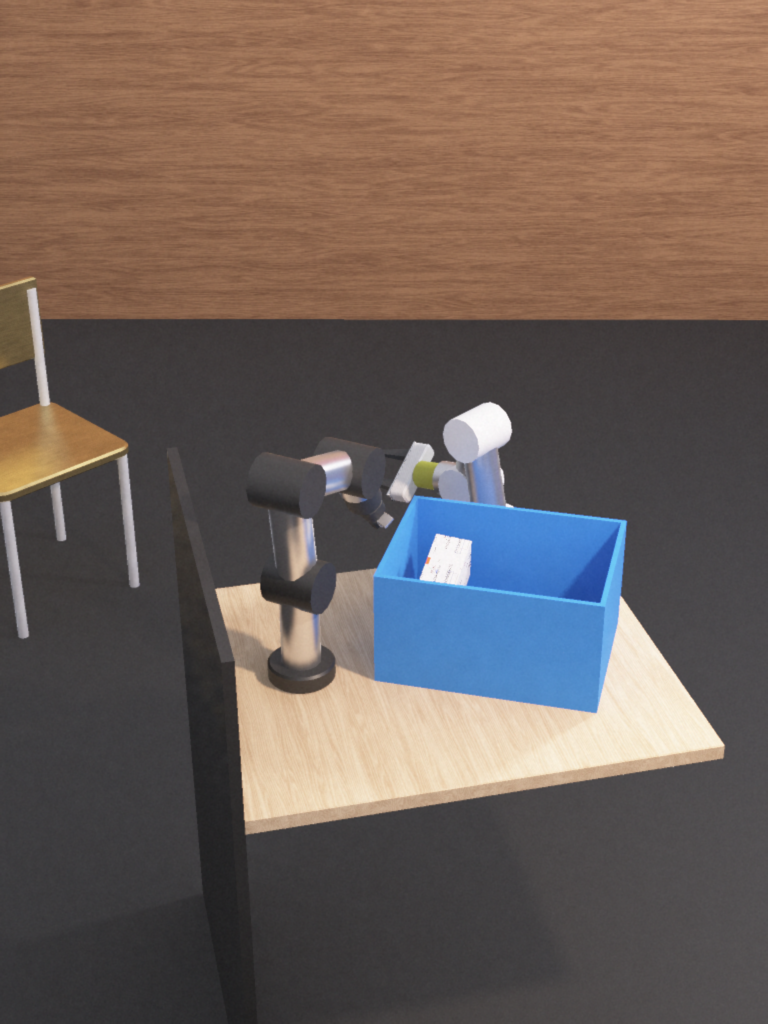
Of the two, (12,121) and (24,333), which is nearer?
(24,333)

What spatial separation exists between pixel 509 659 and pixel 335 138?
12.270 ft

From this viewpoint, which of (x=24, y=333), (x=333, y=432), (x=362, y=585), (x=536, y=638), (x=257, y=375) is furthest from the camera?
(x=257, y=375)

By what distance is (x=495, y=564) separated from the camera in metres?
2.96

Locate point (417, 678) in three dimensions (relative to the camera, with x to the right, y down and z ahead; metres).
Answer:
(0.060, 0.296, 2.771)

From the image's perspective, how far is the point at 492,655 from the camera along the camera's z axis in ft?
8.88

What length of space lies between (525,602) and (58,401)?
11.229ft

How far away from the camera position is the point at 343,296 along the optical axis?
632.6cm

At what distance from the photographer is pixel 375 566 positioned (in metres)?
4.67

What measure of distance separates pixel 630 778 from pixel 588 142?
303.2 centimetres

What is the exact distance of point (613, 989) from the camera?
10.506 feet

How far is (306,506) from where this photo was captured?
8.423 ft

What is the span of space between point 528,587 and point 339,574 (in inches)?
15.53

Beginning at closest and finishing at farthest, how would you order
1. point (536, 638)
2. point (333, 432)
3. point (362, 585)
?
point (536, 638)
point (362, 585)
point (333, 432)

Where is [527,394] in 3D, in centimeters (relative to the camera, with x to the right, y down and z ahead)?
(52.7, -43.2, 572.9)

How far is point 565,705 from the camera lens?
2.72 m

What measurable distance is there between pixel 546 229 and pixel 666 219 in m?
0.47

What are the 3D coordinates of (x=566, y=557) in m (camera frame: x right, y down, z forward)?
(0.341, 0.085, 2.914)

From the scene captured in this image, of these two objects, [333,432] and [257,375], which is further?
[257,375]

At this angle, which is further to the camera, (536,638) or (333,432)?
(333,432)

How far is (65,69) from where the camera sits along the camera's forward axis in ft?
19.35

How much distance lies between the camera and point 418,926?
11.030ft

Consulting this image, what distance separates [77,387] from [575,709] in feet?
11.53
